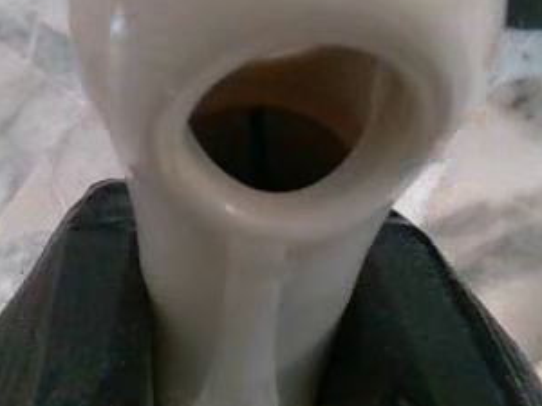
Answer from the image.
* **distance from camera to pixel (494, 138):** 94 cm
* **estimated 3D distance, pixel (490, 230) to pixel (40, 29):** 74 cm
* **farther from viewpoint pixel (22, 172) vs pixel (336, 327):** pixel (22, 172)
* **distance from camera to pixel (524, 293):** 86 cm
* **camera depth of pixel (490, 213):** 90 cm
